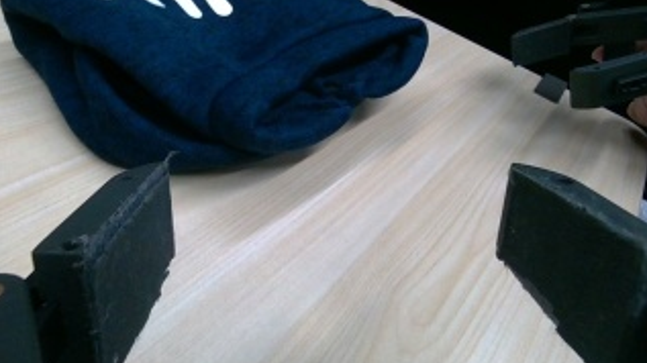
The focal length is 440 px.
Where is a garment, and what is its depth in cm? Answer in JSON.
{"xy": [203, 47], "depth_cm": 22.1}
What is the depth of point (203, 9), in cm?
25.2
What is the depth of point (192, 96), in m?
0.192
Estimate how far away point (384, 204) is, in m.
0.224
